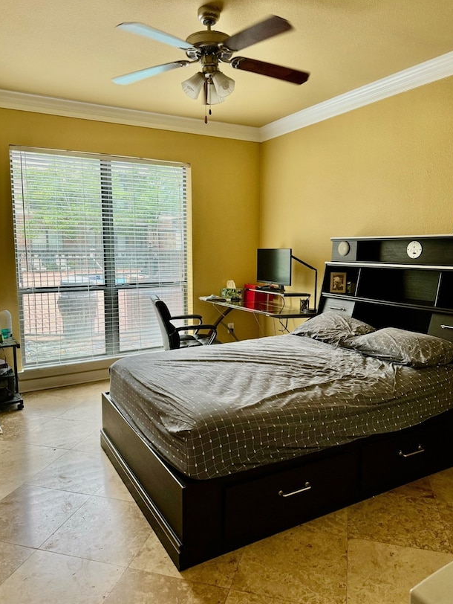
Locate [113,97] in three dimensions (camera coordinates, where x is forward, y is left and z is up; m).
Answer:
(3.99, 1.07, 1.93)

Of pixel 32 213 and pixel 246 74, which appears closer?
pixel 246 74

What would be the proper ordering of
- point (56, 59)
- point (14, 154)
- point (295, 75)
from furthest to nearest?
point (14, 154)
point (56, 59)
point (295, 75)

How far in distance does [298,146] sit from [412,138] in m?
1.44

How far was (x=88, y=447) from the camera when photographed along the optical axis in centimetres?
302

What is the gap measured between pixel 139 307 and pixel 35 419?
5.51 feet

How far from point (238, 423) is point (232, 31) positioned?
250cm

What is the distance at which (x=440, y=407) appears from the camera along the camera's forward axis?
256cm

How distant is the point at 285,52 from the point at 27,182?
2626mm

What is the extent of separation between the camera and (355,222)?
4.01m

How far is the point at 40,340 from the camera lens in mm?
4266

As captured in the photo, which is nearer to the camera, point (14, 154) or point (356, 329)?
point (356, 329)

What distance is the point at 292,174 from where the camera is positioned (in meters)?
4.74

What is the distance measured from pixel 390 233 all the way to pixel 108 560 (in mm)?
3144

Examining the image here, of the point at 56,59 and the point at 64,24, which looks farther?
the point at 56,59

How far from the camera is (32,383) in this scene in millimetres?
4224

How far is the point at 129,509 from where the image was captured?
7.56 feet

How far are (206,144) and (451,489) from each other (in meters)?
4.08

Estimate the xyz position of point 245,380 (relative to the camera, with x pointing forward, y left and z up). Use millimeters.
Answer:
(2484, -110, -455)

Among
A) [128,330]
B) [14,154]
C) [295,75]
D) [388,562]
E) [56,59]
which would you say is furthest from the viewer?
[128,330]

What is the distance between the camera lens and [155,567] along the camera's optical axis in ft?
6.22

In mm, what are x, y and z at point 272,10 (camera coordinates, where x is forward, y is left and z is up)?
(2538, -279, 1747)

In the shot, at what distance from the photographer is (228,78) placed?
2574 millimetres
